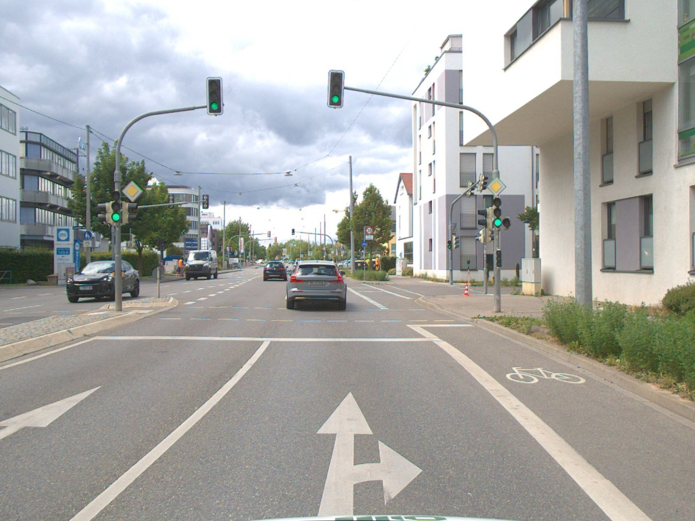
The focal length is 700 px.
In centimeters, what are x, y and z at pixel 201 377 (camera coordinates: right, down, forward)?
(-192, 147, 925)

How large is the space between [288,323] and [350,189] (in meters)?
50.7

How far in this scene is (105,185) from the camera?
55.3 m

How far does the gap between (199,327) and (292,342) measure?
12.1 ft

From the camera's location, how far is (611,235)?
2485 centimetres

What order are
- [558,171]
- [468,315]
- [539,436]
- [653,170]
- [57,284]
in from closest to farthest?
1. [539,436]
2. [468,315]
3. [653,170]
4. [558,171]
5. [57,284]

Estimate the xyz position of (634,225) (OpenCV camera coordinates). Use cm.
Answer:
(935, -110, 2277)

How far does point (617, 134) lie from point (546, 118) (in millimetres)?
2500

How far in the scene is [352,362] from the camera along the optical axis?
1086cm

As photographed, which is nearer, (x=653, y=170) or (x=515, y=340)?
(x=515, y=340)

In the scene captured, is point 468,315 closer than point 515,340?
No

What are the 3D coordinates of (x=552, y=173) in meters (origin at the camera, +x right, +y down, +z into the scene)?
(8.65, -3.48, 29.43)

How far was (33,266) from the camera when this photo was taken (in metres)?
51.6

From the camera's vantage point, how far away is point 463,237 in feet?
166

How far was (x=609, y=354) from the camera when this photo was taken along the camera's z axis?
10.5 m

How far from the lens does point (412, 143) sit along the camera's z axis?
62978 mm

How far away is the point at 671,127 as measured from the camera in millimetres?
20426

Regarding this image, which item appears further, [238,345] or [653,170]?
[653,170]

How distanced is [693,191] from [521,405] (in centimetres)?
1458

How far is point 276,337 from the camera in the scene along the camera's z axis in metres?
14.2

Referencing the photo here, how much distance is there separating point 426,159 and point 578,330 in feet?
154

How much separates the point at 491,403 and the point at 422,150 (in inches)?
2063

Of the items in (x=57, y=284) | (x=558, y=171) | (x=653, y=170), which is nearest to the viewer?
(x=653, y=170)
